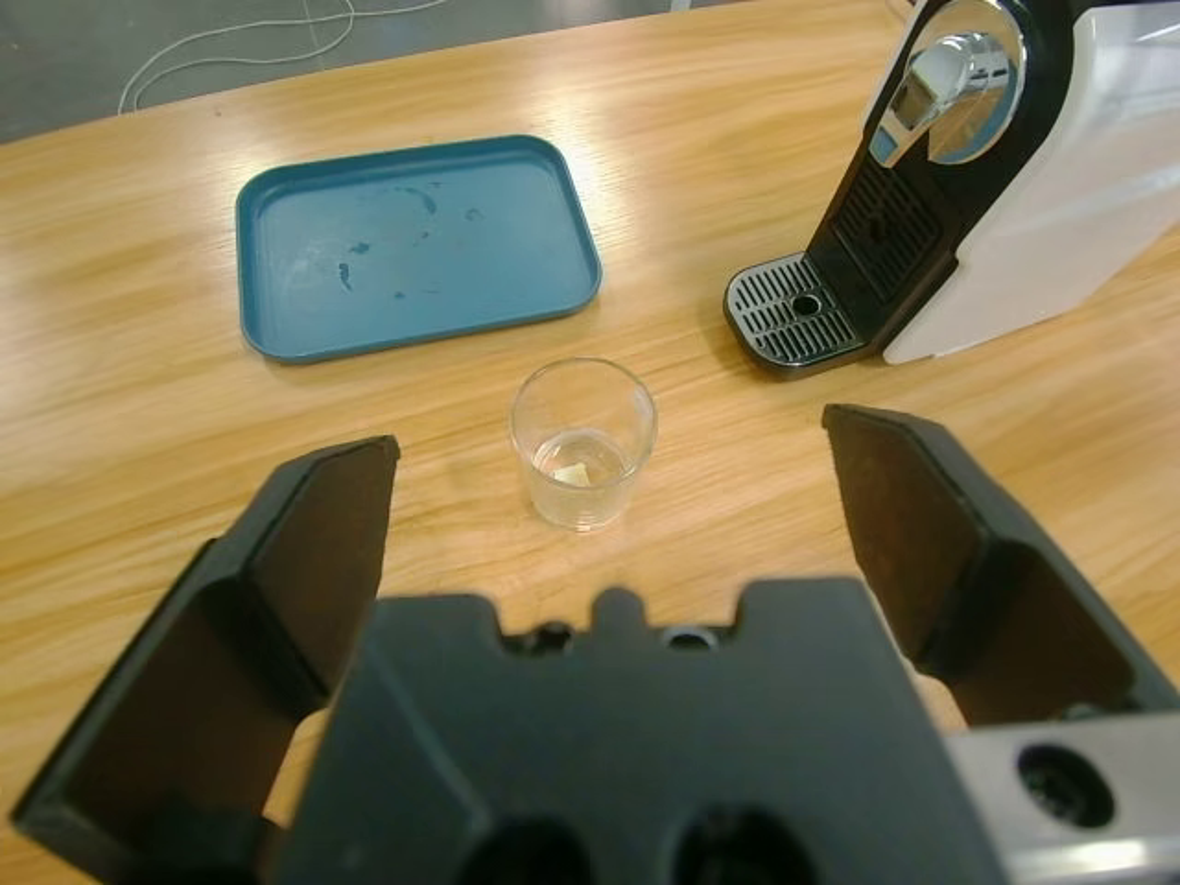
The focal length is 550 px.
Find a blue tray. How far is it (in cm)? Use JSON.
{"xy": [419, 244], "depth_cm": 39.5}
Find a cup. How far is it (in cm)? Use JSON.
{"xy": [583, 413], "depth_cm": 35.5}
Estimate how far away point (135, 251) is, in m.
0.378
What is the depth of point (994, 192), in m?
0.246
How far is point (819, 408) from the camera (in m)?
0.370
